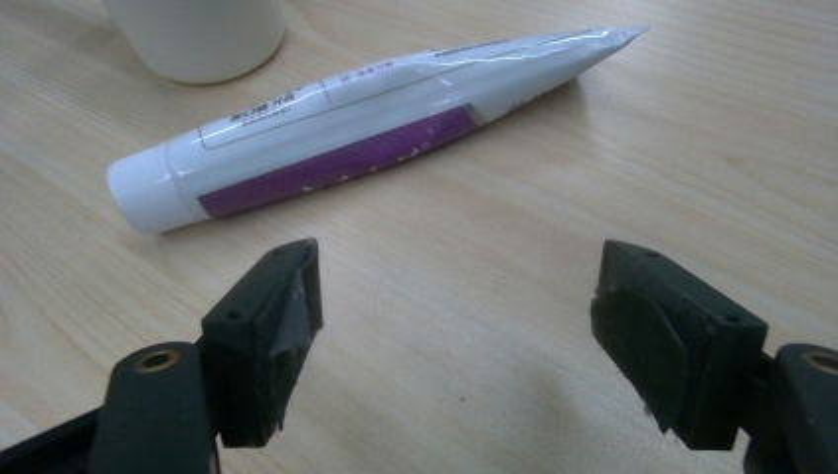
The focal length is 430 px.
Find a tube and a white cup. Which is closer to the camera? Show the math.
Tube: pixel (368, 117), depth ≈ 15.2 cm
White cup: pixel (202, 40), depth ≈ 17.8 cm
Comparison: 15.2 < 17.8
Closer to the camera: tube
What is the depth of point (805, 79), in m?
0.187
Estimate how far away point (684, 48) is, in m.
0.202
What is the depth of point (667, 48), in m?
0.202
